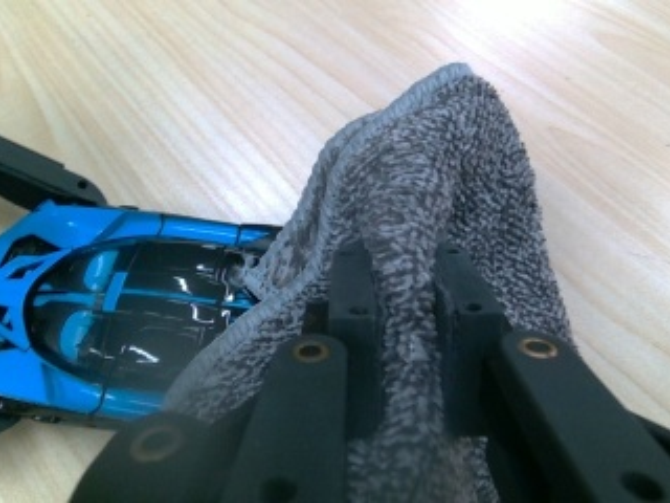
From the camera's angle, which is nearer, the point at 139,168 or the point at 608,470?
the point at 608,470

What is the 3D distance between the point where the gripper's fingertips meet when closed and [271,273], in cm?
3.1

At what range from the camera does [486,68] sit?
20.7 centimetres

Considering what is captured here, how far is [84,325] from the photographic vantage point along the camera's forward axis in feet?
0.43

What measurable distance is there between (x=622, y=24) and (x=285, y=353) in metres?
0.25

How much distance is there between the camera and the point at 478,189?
9.5 cm

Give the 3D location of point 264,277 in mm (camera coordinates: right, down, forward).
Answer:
(-19, 7, 123)

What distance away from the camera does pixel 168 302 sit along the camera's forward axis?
134 mm

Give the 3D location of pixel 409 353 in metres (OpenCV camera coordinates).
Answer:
(0.012, 0.016, 0.070)

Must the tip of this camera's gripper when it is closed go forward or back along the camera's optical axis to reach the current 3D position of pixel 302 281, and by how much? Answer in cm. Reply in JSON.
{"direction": "back", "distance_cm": 1.8}

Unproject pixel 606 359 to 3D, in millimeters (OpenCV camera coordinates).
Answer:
(90, 36, 147)

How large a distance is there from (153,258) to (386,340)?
0.304 ft

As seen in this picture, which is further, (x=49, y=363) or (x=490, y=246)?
(x=49, y=363)

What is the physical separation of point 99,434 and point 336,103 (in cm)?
15.1

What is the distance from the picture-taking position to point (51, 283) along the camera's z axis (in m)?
0.14

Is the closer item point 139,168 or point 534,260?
point 534,260

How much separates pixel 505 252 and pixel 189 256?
9.2 centimetres

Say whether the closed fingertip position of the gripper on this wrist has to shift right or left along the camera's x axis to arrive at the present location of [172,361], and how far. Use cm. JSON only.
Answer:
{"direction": "left", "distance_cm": 5.6}

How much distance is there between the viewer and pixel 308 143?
0.19m

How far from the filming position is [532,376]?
5.9 cm

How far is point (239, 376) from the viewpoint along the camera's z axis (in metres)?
0.08

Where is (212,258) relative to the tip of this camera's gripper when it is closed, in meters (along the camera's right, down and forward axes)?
(-0.050, -0.004, 0.025)

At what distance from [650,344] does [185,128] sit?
19.3 centimetres

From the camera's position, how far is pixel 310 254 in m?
0.10

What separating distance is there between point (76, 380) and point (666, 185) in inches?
8.61

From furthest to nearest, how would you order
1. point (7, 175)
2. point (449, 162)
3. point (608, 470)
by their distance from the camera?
1. point (7, 175)
2. point (449, 162)
3. point (608, 470)

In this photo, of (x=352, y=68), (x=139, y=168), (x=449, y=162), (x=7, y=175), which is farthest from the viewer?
(x=352, y=68)
